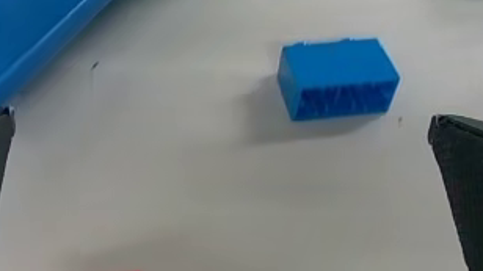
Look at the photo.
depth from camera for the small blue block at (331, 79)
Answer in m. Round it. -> ~0.19 meters
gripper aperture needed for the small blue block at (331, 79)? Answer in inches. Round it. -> ~1 inch
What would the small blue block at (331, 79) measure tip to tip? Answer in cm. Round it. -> ~4 centimeters
